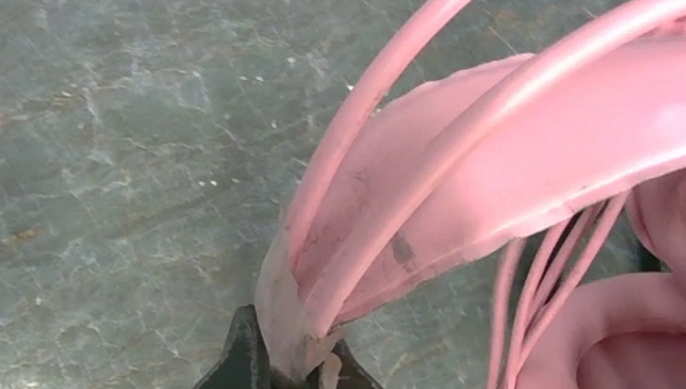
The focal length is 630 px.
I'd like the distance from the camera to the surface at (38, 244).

Depth: 34.2 cm.

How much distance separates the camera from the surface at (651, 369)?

Maybe 18.3 cm.

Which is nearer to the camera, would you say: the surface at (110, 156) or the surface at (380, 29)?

The surface at (110, 156) is nearer.

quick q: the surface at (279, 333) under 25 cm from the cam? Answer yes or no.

yes

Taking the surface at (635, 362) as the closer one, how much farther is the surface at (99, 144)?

Looks like 18.2 cm.

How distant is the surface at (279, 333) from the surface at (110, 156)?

Around 29.9 cm, point to point.

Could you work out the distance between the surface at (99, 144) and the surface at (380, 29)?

My estimate is 20.7 cm.

